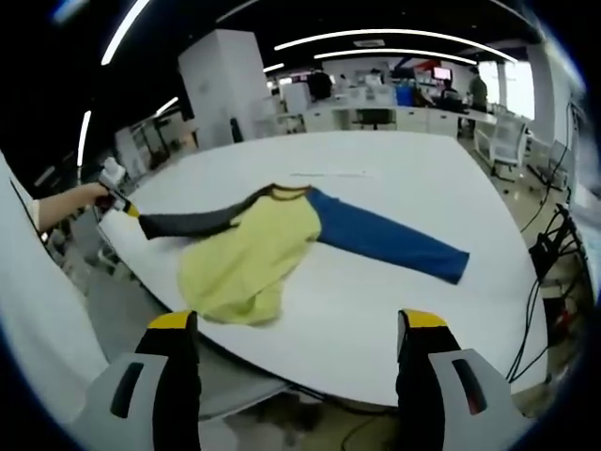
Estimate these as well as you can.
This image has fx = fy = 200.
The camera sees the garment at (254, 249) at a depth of 0.41 m.
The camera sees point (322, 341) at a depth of 0.25 m.
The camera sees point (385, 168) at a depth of 0.61 m.
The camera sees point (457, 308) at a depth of 0.22 m.
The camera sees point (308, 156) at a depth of 0.84 m.
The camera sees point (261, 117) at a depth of 2.68 m.
